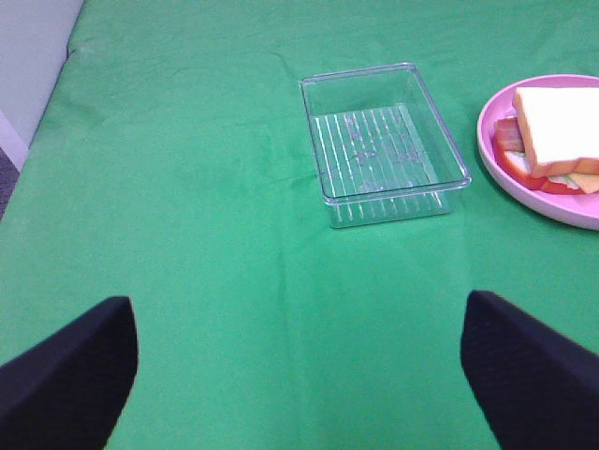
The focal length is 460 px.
1. Looking at this frame, should the TCP go left to align with the white bread slice @ <558, 117>? Return JSON.
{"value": false}
2. Along the direction of approach, how far does the round pink plate @ <575, 210> lie ahead of the tips in centimeters? Return JSON.
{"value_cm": 27.4}
3. Is the white bread slice @ <558, 117> still farther away than 45 cm along the line the tool tip is pointing? Return JSON.
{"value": false}
4. Give the horizontal offset in the image from the fingertips to the round pink plate @ <575, 210>. (Unit: centimeters) Return JSON. Use signs: + is right.
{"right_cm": 24.6}
